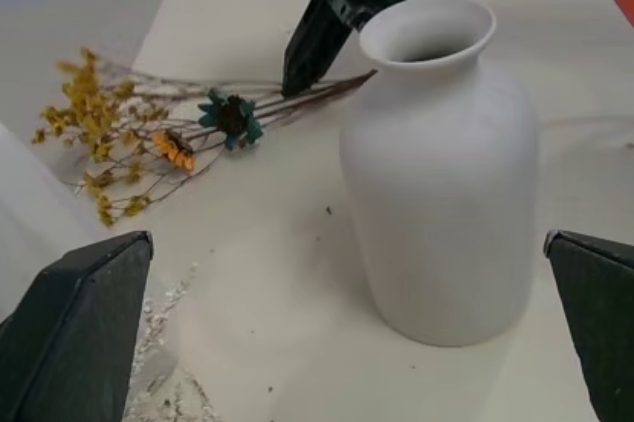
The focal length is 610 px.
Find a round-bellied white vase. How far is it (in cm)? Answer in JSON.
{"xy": [440, 129], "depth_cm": 20.7}
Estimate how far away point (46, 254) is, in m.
0.241
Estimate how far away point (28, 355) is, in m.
0.065
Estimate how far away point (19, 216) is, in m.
0.230
